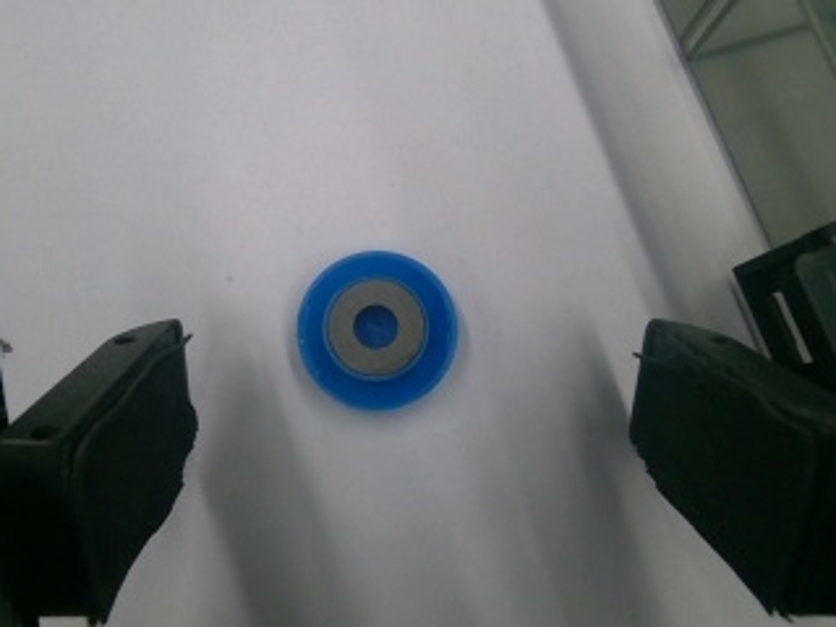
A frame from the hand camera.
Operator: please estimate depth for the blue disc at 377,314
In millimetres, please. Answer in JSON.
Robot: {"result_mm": 104}
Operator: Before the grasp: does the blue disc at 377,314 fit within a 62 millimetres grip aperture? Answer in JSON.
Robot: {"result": true}
